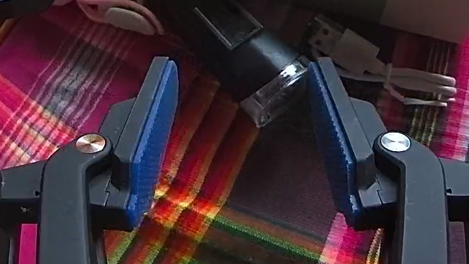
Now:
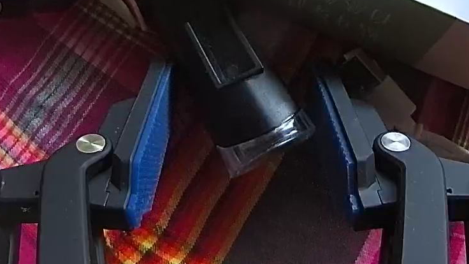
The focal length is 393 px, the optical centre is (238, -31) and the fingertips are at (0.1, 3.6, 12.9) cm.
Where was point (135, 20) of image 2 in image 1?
[149, 22]
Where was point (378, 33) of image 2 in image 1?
out of view
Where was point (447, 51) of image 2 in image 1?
[404, 1]
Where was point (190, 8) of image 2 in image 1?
out of view
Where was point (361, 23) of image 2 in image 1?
out of view
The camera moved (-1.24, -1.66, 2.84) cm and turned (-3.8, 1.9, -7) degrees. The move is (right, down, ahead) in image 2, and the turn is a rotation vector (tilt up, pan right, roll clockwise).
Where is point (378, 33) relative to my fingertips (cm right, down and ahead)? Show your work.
Same point in image 1: out of view, so can't triangulate
Depth ≈ 12.3 cm
Right of the camera ≈ 4.6 cm
Down from the camera ≈ 2.1 cm
Offset = (right, down, depth) − fingertips = (4.6, 2.1, 12.3) − (0.1, 3.6, 12.9) = (4.5, -1.5, -0.6) cm
Between the fingers? maybe
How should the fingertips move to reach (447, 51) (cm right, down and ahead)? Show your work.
Same point in image 1: (404, 1)
Lens distortion: too large to triangulate
Depth ≈ 11.2 cm
Right of the camera ≈ 6.7 cm
Down from the camera ≈ 2.6 cm
Offset = (right, down, depth) − fingertips = (6.7, 2.6, 11.2) − (0.1, 3.6, 12.9) = (6.6, -1.0, -1.7) cm
Between the fingers? no
